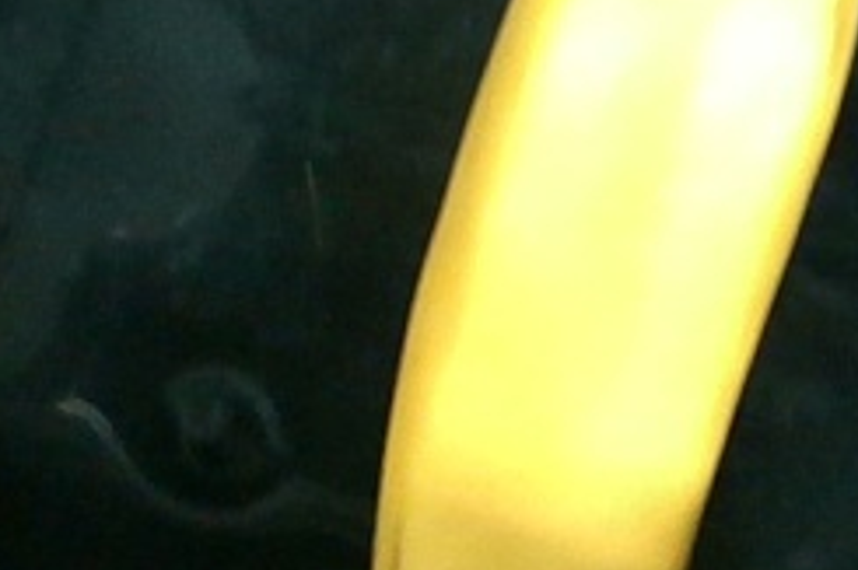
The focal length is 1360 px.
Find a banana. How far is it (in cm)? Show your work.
Location: (660, 92)
Opposite edges: (403, 351), (734, 410)
Apparent size = sqrt((734 - 403)**2 + (410 - 351)**2) = 336 px
Physical size ~ 3.2 cm
Depth = focal length * physical size / apparent size = 1360 * 3.2 / 336 = 13.0 cm
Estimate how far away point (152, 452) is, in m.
0.18
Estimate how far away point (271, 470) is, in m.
0.18
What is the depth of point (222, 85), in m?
0.17
